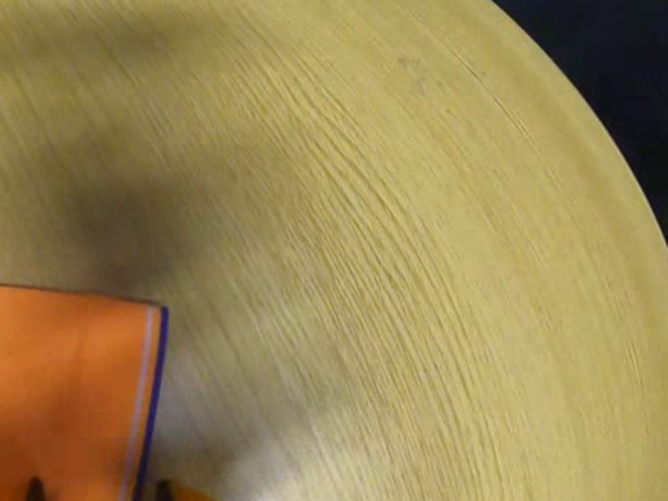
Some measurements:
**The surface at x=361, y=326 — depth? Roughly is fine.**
6 in

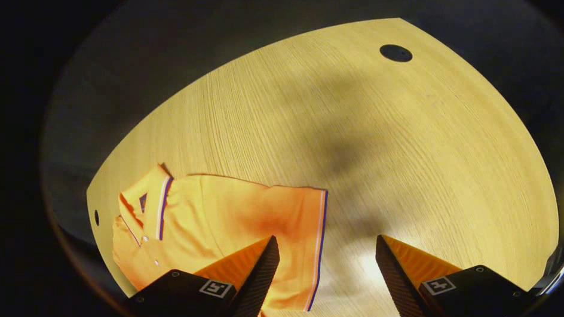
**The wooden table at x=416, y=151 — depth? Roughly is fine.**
6 in

